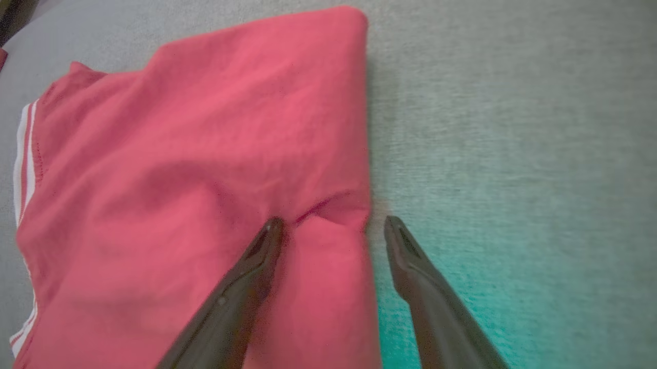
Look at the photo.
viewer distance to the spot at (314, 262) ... 9.7 cm.
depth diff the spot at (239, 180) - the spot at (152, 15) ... -9.1 cm.
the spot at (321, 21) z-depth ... 9.8 cm.
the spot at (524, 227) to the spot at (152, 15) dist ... 27.8 cm.
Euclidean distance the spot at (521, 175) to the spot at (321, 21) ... 9.7 cm.
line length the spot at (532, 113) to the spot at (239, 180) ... 11.6 cm.
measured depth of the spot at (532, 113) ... 9.6 cm.
